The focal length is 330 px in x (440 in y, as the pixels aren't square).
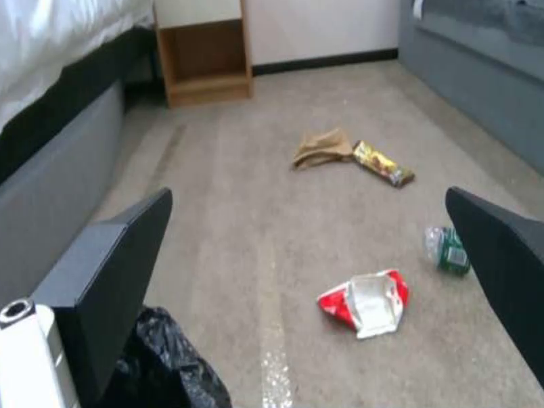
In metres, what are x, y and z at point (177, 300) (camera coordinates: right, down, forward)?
(-0.189, 0.144, 0.672)

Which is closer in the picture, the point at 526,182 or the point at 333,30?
the point at 526,182

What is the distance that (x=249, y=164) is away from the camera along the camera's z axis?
1.084m

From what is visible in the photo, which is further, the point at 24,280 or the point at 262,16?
the point at 262,16

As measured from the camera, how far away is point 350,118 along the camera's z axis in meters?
1.286

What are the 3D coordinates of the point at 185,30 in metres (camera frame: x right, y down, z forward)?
(-0.458, -0.687, 1.735)

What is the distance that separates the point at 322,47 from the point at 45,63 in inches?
55.77

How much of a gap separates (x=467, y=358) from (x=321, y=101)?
3.529 ft

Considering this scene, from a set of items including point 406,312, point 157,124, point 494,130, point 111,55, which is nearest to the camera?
point 406,312

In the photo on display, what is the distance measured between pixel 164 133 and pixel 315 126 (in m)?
0.609

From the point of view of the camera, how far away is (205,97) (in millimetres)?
1590

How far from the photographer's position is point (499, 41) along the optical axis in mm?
935

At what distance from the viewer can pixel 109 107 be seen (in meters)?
1.139

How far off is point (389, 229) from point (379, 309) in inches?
9.24

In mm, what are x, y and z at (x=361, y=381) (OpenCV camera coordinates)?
(137, 203, 507)

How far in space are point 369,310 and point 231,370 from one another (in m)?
0.244

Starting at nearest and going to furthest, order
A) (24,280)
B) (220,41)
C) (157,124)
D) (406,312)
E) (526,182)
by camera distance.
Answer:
(406,312), (24,280), (526,182), (157,124), (220,41)

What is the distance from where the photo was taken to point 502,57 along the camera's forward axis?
926mm

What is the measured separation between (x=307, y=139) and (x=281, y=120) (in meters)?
0.339

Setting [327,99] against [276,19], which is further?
[276,19]

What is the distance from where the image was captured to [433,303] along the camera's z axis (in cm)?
59.9

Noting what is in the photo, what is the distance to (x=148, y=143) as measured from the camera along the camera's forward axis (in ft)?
4.245

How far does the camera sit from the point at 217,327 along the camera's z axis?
0.613 metres
